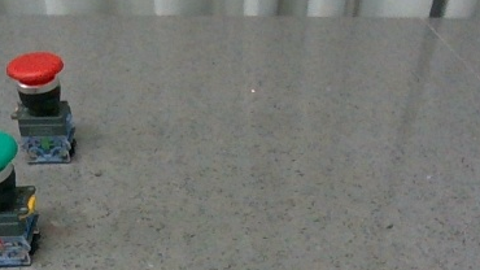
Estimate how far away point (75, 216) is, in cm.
33.7
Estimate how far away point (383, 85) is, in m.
0.501
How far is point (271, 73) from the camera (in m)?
0.520
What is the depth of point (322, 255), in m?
0.310
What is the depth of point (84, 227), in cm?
32.8
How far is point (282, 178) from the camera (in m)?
0.374
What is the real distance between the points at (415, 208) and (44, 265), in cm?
24.5
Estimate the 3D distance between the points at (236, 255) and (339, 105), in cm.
21.6
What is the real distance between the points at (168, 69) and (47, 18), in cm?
21.3
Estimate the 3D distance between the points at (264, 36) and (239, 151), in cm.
25.0
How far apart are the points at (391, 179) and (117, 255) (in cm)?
20.6
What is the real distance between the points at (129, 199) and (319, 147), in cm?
16.0
